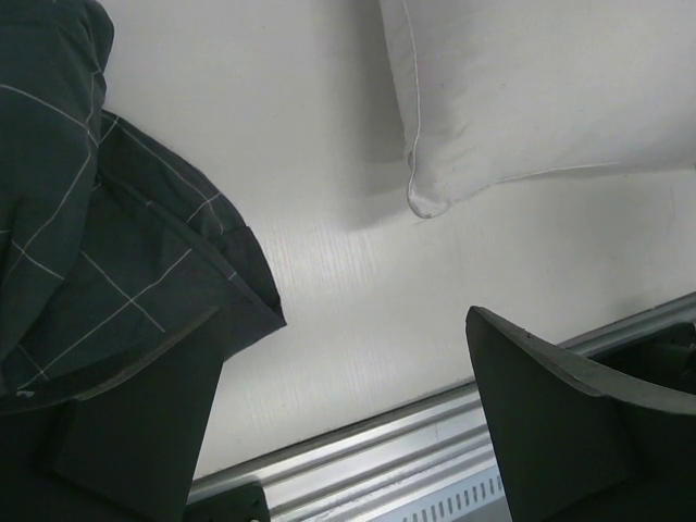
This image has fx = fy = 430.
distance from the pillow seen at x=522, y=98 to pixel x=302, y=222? 0.212 metres
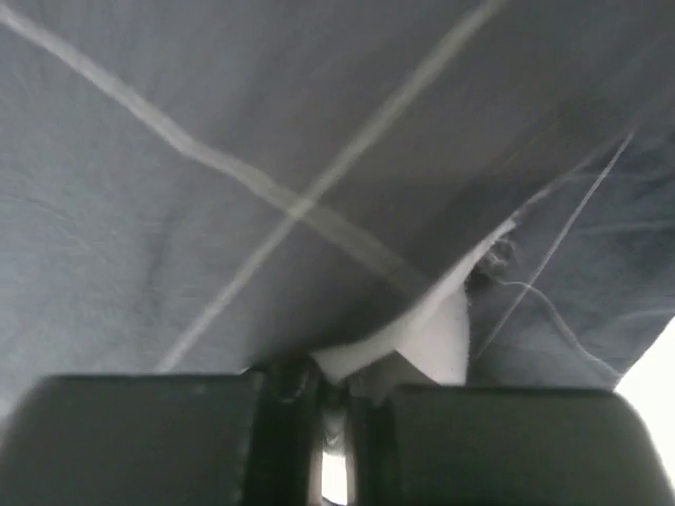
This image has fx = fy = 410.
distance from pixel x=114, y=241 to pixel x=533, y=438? 0.117 metres
